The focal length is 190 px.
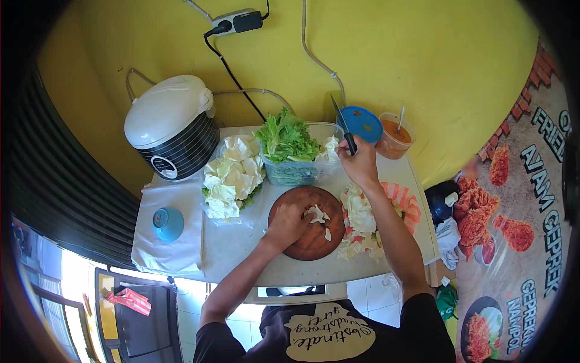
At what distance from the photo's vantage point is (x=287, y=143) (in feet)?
1.281

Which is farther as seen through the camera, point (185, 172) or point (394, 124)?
point (394, 124)

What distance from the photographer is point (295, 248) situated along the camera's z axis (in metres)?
0.407

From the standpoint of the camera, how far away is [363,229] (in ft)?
1.354

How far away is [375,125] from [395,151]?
0.112m

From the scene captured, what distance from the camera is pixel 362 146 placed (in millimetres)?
359

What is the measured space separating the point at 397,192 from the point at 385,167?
0.545ft

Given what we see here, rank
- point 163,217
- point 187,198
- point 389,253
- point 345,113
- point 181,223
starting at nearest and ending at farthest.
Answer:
1. point 389,253
2. point 163,217
3. point 181,223
4. point 187,198
5. point 345,113

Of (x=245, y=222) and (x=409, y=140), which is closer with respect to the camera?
(x=245, y=222)

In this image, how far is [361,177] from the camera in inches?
13.84

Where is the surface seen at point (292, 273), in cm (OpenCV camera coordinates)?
(-0.2, 22.5, 39.9)

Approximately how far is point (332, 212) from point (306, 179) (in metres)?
0.112

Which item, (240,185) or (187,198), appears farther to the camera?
(187,198)

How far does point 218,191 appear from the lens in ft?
1.285

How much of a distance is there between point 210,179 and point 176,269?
257 mm

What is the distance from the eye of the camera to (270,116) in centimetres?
41.7

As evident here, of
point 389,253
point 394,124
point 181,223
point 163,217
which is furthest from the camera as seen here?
point 394,124

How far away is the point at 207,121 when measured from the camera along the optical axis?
1.420 ft

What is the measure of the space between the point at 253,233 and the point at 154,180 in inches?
15.59

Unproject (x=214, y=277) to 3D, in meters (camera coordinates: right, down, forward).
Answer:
(-0.194, 0.242, 0.378)

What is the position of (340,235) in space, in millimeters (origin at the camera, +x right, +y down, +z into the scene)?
(115, 138, 430)

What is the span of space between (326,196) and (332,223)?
7.5 centimetres

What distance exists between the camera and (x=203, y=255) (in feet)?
1.320
